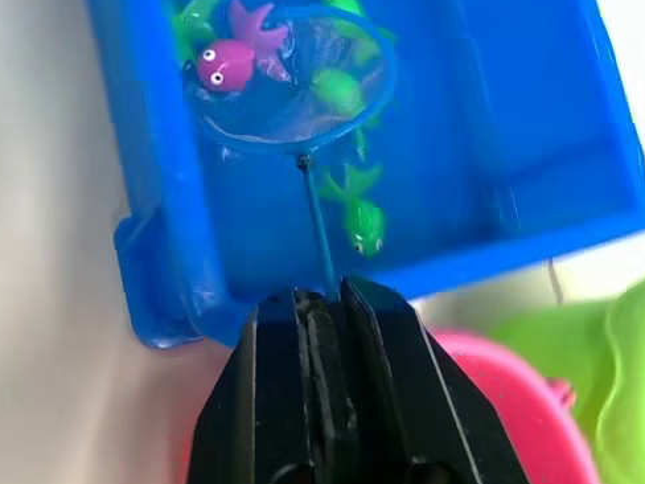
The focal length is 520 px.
What's the as-the-crow-flies distance from pixel (502, 254) to the pink fish at pixel (226, 65)? A rough figure will do. Spell it out.
Answer:
Thirteen centimetres
Quick one: pixel (502, 254) or pixel (163, 53), which is farther out from the camera?
Answer:
Pixel (502, 254)
From this vantage point, how far off is the pink fish at pixel (226, 65)? A rough figure will do. Spell it out.
Answer:
Twenty centimetres
Camera distance of pixel (124, 292)? A rough figure will do. Spell it out.
Answer:
Eighteen centimetres
Quick sanity check: pixel (558, 343) more than 10 centimetres out from the camera? Reply YES or NO.
Answer:
YES
